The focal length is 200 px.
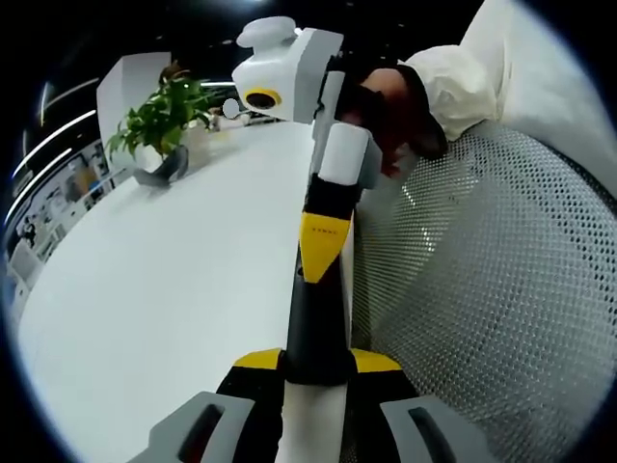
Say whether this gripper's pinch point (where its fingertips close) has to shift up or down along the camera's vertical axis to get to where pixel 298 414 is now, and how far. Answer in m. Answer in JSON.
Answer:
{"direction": "down", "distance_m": 0.048}

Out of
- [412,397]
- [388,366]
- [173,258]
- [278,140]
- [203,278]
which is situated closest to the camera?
[412,397]

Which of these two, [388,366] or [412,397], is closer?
[412,397]

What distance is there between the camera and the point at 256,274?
17.8cm

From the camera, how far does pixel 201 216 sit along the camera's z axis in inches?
10.40

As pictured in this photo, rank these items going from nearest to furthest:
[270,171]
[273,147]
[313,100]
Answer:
[313,100] → [270,171] → [273,147]

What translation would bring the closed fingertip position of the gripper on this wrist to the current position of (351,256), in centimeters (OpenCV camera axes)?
(3.3, -4.2, 6.5)

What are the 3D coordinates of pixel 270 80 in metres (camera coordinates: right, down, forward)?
(-0.031, -0.106, 0.095)

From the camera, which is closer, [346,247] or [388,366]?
[388,366]

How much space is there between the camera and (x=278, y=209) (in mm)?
261

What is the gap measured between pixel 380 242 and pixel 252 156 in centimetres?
44.8

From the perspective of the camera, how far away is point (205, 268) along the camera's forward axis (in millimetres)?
184

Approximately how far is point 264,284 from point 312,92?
152 mm

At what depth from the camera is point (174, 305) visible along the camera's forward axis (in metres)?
0.15

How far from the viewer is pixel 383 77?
87 millimetres

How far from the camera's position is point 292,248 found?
20.2 centimetres

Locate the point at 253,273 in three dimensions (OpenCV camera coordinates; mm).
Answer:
(-60, 24, 179)

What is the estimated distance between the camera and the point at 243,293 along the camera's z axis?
0.16m

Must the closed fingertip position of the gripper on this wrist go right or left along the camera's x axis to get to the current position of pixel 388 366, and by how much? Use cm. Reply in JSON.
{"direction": "right", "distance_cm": 3.5}

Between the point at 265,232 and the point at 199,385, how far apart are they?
0.555 feet

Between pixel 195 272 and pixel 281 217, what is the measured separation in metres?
0.12

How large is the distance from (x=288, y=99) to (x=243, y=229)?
0.16m

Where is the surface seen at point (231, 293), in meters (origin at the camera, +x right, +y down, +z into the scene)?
(-0.075, 0.040, 0.161)

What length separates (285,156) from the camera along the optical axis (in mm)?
456

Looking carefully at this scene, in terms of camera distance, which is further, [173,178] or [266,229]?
[173,178]

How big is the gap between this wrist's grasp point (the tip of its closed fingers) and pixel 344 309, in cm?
2.2

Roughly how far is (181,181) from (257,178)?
23.8 centimetres
